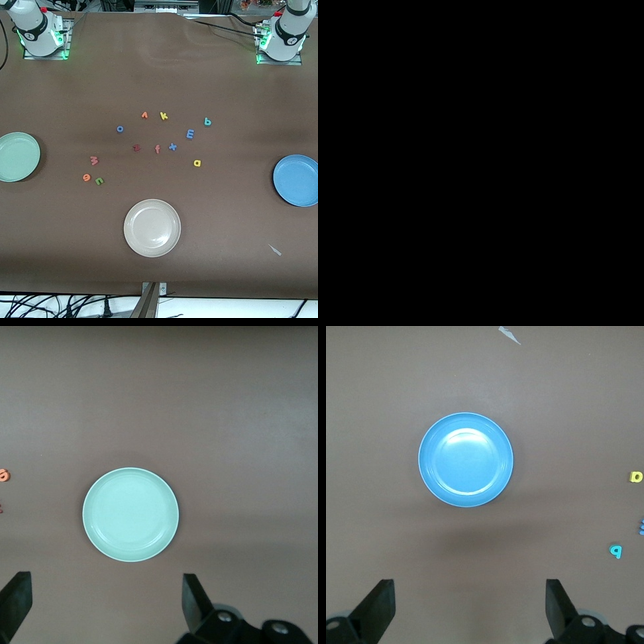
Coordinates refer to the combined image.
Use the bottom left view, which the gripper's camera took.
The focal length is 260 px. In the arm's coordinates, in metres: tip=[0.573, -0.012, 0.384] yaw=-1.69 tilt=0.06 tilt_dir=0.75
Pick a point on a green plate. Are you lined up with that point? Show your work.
Green plate: at (130, 514)
Going straight down, the gripper lands at: (127, 500)
Error right in the image ≈ 0.007 m
Error up in the image ≈ -0.030 m
Image right, in the arm's axes = (cos(yaw), sin(yaw)) = (cos(-1.69), sin(-1.69)) = (-0.119, -0.993)
Image up, in the arm's axes = (-sin(yaw), cos(yaw)) = (0.993, -0.119)
Move = error right × image right + error up × image up = 0.007 × (-0.119, -0.993) + (-0.030) × (0.993, -0.119) = (-0.031, -0.003) m
New position = tip + move = (0.573, -0.012) + (-0.031, -0.003) = (0.542, -0.015) m
Distance to move = √((-0.031)² + (-0.003)²) = 0.031 m
Lined up (within 0.02 m)? 0.031 ≥ 0.02, so no
